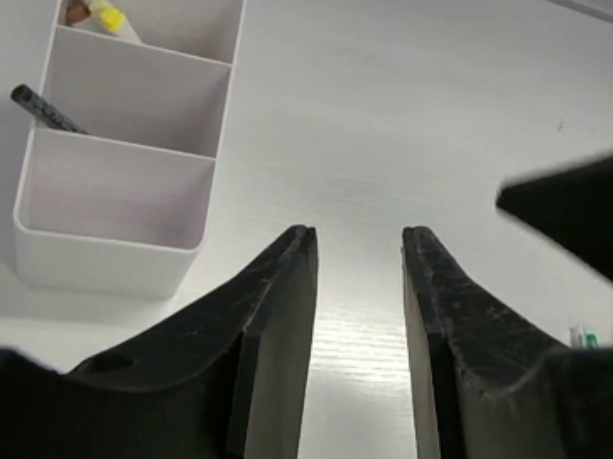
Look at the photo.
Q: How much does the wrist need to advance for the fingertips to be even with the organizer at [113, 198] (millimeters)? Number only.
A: 146
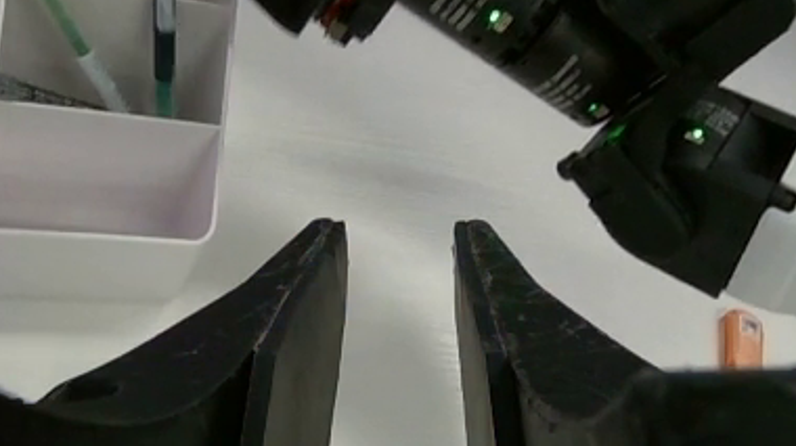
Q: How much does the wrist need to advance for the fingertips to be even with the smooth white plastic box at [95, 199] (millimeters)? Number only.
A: 142
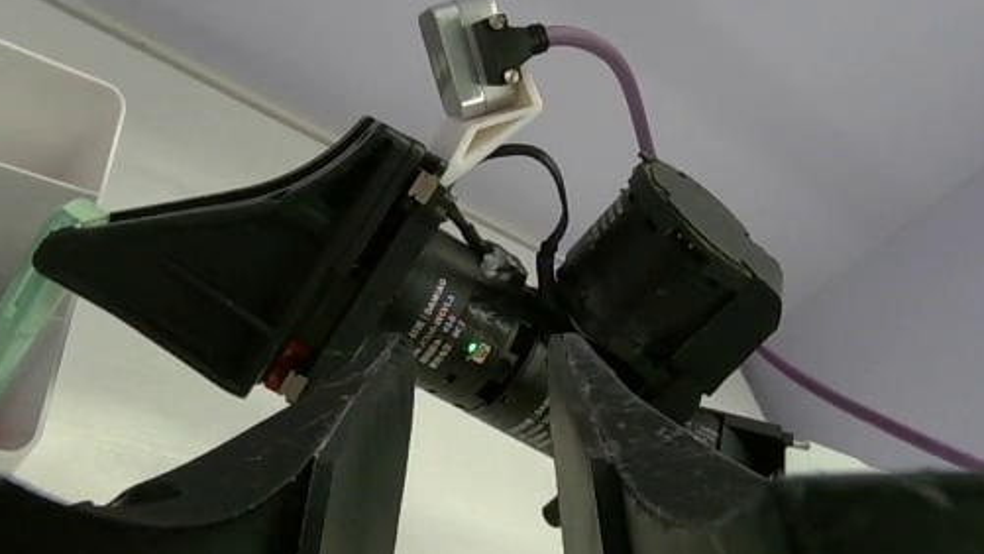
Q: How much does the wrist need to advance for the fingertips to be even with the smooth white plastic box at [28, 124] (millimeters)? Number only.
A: 172
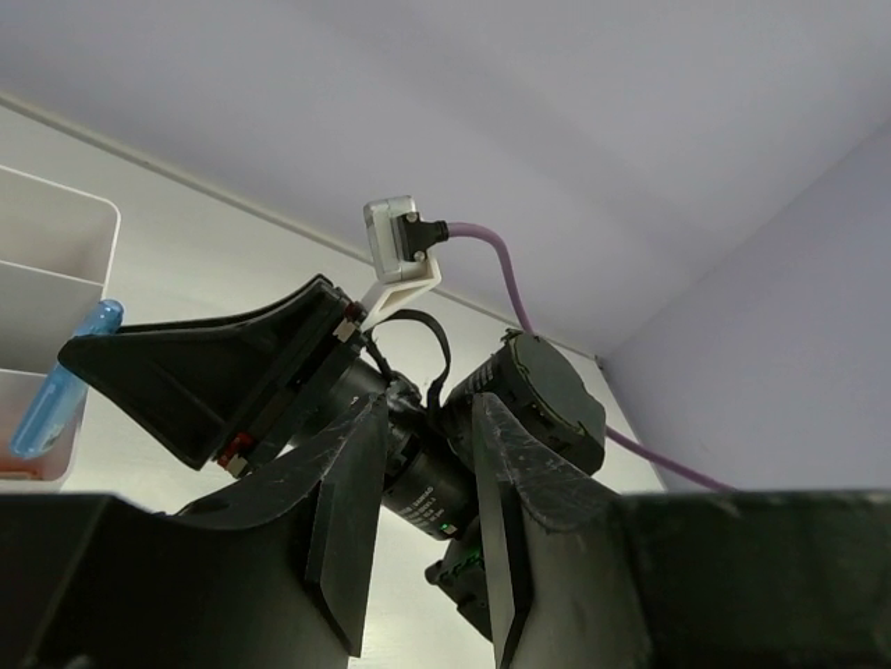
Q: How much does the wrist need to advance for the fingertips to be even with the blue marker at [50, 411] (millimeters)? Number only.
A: 48
